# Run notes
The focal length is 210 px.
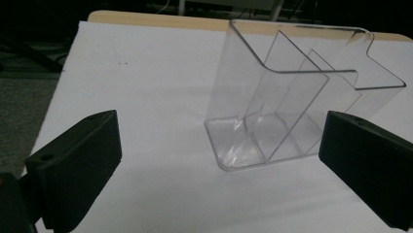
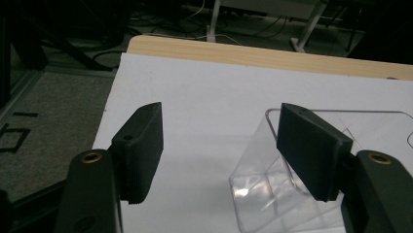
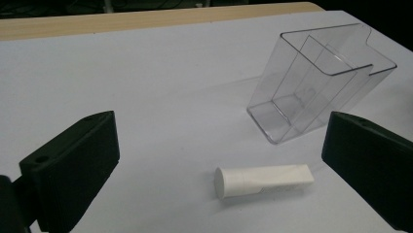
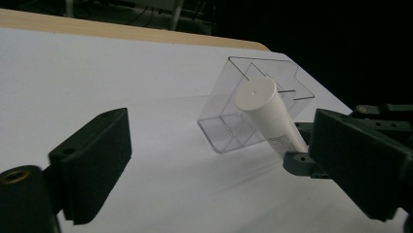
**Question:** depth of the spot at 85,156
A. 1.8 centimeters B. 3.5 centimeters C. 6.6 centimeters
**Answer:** C.

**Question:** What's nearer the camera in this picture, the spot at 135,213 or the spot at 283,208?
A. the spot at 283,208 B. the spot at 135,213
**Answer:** B.

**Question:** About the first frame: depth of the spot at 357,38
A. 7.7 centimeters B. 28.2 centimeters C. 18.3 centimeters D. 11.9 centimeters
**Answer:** C.

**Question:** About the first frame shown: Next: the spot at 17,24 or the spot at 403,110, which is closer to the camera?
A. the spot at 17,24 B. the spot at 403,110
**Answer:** B.

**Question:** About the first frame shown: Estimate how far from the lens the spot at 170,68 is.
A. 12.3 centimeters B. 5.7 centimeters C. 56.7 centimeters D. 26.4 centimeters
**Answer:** D.

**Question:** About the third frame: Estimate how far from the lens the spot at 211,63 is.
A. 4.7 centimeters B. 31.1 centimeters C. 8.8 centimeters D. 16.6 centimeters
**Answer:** B.

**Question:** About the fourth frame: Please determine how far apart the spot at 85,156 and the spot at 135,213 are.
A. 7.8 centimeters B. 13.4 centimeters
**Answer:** B.

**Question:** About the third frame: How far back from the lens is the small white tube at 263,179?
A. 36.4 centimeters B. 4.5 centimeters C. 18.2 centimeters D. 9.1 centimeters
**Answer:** C.

